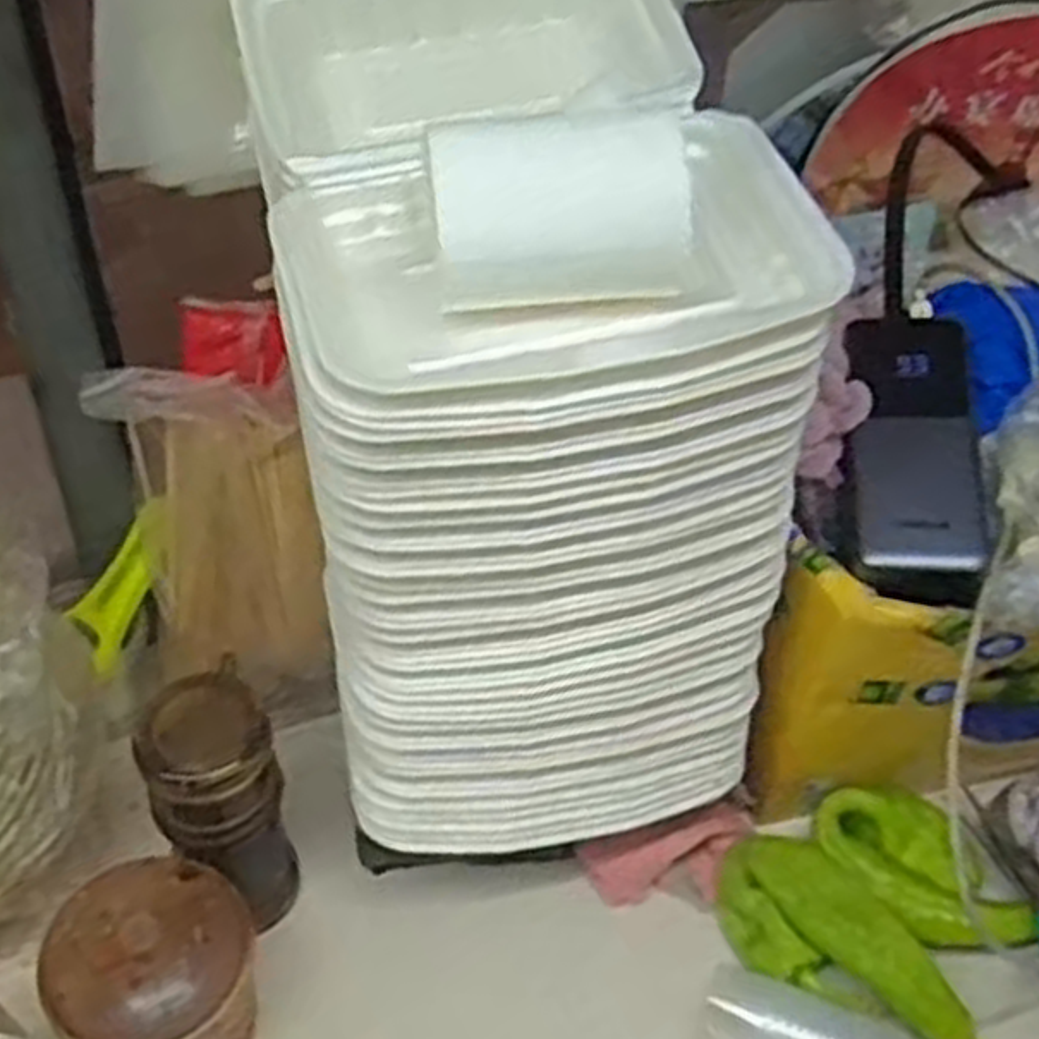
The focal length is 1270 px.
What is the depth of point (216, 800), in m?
0.57
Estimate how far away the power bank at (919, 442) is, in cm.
56.1
